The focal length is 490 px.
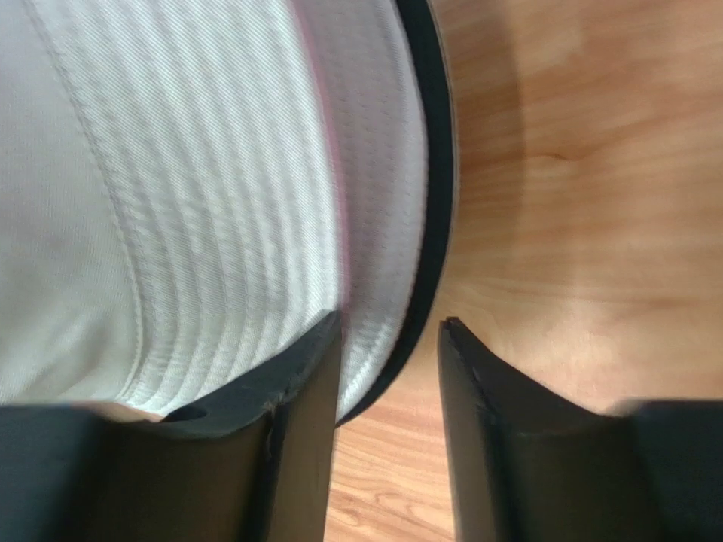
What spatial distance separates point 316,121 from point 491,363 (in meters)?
0.07

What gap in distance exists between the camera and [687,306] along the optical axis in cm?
16.7

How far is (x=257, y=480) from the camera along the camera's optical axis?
6.3 cm

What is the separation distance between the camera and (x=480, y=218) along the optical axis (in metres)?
0.23

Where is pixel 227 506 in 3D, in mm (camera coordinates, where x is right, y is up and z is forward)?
(-16, -28, 59)

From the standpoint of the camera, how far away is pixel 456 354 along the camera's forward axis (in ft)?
0.36

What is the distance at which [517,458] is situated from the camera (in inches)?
2.13

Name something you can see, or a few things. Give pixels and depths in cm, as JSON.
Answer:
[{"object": "beige brim", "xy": [199, 203], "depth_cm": 13.8}]

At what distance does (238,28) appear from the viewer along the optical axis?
0.12 m

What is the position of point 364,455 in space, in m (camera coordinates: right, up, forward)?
(0.002, -0.111, 0.292)

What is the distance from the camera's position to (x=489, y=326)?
22.7 cm

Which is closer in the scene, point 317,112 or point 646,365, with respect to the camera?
point 317,112

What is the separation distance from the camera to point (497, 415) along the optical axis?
0.238 ft

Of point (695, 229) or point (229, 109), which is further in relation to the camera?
point (695, 229)

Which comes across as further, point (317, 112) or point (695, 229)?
point (695, 229)

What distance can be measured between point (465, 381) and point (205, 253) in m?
0.09

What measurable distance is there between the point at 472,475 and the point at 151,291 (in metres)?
0.11

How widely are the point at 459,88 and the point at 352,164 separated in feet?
0.42
